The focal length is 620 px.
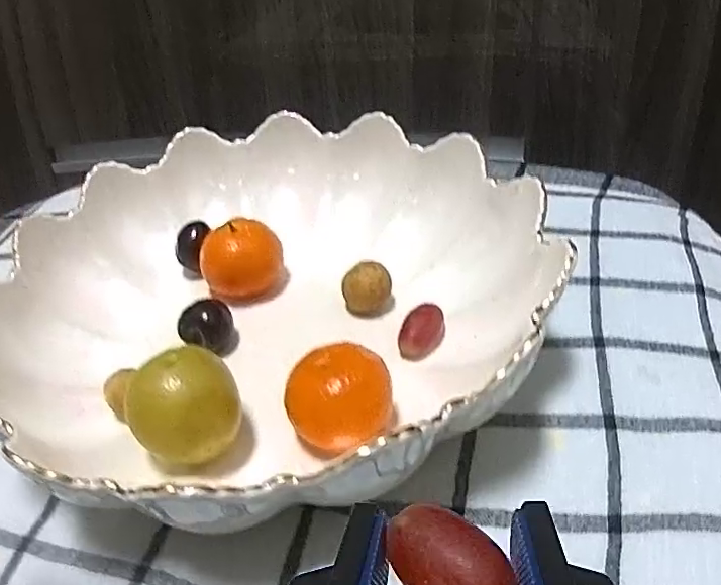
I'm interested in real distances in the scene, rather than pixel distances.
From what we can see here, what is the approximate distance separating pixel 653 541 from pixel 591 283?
169 millimetres

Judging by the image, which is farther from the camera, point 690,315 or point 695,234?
point 695,234

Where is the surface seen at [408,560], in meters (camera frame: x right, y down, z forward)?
(0.008, 0.050, 0.109)

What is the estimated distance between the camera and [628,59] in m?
0.55

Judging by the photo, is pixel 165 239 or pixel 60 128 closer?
pixel 165 239

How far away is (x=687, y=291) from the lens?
324 mm

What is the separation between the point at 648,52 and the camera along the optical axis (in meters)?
0.54

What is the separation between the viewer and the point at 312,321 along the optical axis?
325 millimetres

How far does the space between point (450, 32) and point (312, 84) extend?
15.3 cm

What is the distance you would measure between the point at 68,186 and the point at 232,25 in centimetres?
32.3

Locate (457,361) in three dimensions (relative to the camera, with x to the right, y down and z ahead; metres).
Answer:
(0.044, 0.032, 0.282)

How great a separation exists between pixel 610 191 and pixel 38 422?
389 millimetres

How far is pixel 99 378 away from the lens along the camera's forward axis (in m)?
0.30

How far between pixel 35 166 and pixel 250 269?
0.59 metres

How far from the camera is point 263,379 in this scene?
29.2cm

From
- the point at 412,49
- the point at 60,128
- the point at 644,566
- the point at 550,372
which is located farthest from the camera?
the point at 60,128

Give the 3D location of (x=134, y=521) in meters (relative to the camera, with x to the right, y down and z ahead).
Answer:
(-0.097, 0.093, 0.238)

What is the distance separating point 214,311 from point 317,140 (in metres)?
0.14

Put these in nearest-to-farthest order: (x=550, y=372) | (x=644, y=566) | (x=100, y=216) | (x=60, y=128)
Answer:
1. (x=644, y=566)
2. (x=550, y=372)
3. (x=100, y=216)
4. (x=60, y=128)

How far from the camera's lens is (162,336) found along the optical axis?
12.77 inches

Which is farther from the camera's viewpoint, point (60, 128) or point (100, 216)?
point (60, 128)

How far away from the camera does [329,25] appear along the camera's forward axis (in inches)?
23.23

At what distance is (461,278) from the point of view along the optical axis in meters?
0.32
